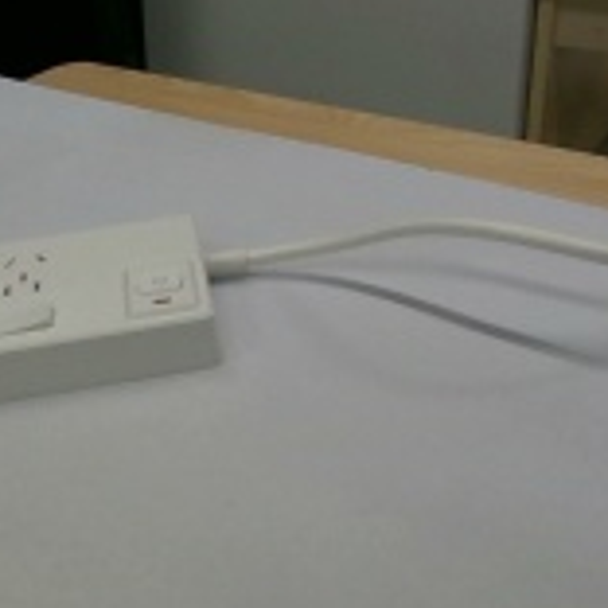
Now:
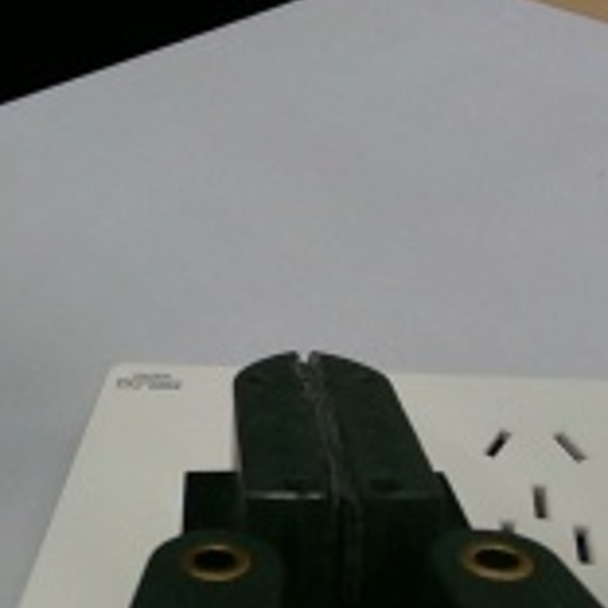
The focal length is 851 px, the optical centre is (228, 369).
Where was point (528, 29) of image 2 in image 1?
[35, 104]
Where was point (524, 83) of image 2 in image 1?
[20, 135]
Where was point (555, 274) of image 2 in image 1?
[0, 224]
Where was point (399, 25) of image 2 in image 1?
out of view
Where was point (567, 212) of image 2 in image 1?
[18, 196]
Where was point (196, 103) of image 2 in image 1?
out of view
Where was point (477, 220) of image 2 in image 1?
out of view
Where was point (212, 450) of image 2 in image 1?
out of view
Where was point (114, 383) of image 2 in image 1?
out of view
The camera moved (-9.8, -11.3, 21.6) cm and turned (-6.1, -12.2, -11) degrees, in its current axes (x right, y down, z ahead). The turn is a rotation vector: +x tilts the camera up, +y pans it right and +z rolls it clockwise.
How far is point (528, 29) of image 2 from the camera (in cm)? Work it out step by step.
Same point in image 1: (35, 104)
Lens distortion: small
Without the rotation = (35, 104) rotated by (6.1, 12.2, 11) degrees = (278, -8)
Shift in x = 278 − 528 = -250 px
Pixels from centre = 278 − 228 = 50 px
Depth = (focal length × move right − pixels from centre × move ahead) ÷ shift = (851 × (-9.8) − 50 × 21.6) ÷ (-250) = (-8339.8 − 1080) ÷ (-250) = -9419.8 ÷ (-250) = 37.7 cm
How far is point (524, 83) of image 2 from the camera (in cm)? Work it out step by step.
Same point in image 1: (20, 135)
Lens distortion: small
Without the rotation = (20, 135) rotated by (6.1, 12.2, 11) degrees = (258, 22)
Shift in x = 258 − 524 = -266 px
Pixels from centre = 258 − 228 = 30 px
Depth = (focal length × move right − pixels from centre × move ahead) ÷ shift = (851 × (-9.8) − 30 × 21.6) ÷ (-266) = (-8339.8 − 648) ÷ (-266) = -8987.8 ÷ (-266) = 33.8 cm
